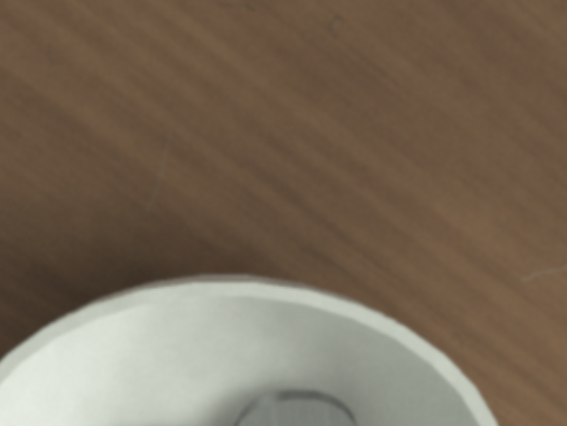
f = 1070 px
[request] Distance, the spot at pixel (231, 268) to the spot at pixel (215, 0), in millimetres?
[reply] 58 mm
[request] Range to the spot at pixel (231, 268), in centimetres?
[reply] Roughly 22.1 cm from the viewpoint.
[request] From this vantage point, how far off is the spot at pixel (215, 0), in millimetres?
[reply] Close to 191 mm.
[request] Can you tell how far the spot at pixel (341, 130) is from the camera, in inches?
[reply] 8.1 in or so.
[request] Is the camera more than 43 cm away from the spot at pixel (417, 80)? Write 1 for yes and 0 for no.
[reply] 0
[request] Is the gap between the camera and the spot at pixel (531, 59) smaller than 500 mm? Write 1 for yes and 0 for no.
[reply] 1
